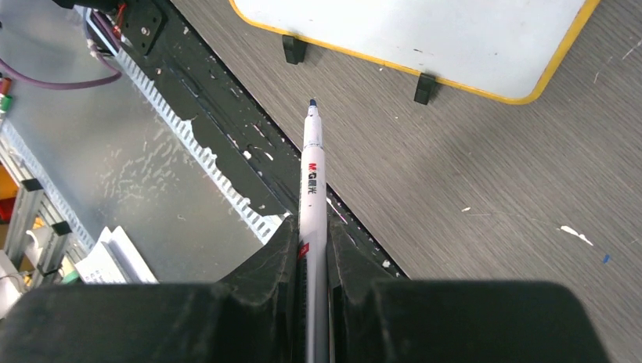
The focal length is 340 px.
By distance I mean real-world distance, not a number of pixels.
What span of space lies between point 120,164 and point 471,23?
544 millimetres

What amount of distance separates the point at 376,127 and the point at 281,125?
0.115 m

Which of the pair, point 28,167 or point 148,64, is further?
point 28,167

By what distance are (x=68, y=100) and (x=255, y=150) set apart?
0.407m

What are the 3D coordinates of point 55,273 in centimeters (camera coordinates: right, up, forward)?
(-58.7, -20.3, 73.7)

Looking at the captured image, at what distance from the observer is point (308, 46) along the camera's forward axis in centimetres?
36.2

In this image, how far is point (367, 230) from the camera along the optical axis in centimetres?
38.1

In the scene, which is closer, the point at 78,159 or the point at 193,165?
the point at 193,165

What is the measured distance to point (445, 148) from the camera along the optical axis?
321mm

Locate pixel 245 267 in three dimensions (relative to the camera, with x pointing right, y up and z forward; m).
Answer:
(-0.020, -0.023, 0.090)

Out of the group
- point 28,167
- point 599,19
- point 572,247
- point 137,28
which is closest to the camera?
point 599,19

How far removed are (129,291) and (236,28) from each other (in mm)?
419

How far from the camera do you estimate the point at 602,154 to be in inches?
10.54

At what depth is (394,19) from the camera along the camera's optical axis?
0.844ft

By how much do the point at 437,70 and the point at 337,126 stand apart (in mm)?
121

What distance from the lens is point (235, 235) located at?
1.533ft

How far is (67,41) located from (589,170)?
0.728m

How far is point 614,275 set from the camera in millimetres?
281

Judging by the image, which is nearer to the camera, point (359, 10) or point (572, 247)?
point (359, 10)

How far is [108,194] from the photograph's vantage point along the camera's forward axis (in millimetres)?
587

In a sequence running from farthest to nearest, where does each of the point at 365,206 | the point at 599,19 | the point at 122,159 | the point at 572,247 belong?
the point at 122,159 → the point at 365,206 → the point at 572,247 → the point at 599,19

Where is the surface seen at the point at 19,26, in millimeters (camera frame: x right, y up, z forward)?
(-545, 280, 608)

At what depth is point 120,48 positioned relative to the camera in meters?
0.494
